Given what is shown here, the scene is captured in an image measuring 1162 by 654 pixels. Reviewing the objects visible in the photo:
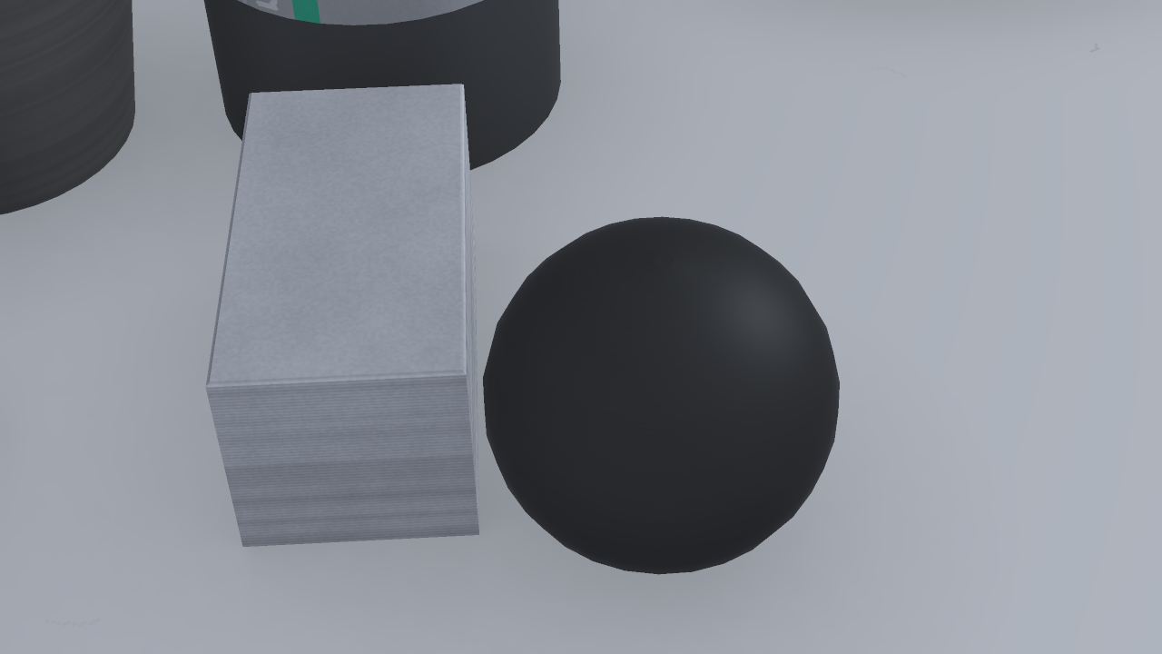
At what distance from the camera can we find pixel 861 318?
32.7cm

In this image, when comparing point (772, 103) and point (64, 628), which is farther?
point (772, 103)

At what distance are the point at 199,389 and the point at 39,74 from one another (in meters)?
0.072

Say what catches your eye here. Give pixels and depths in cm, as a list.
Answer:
- block [349, 320]: 27.0 cm

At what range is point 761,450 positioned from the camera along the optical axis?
249mm

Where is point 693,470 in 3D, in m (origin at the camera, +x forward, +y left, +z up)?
(0.246, -0.016, -0.021)

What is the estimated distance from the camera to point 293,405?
26.4 centimetres

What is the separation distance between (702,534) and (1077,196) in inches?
5.62

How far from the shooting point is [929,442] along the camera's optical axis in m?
0.303

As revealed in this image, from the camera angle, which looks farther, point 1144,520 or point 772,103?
point 772,103

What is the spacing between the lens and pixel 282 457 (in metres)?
0.272

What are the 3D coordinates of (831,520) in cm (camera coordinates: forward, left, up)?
(29.0, -4.3, -3.3)

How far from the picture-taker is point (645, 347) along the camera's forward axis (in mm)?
246

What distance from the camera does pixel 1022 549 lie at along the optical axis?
285 mm

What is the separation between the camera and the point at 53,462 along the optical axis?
302mm

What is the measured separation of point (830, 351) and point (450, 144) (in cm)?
8.2

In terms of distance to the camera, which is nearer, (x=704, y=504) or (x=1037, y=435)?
(x=704, y=504)
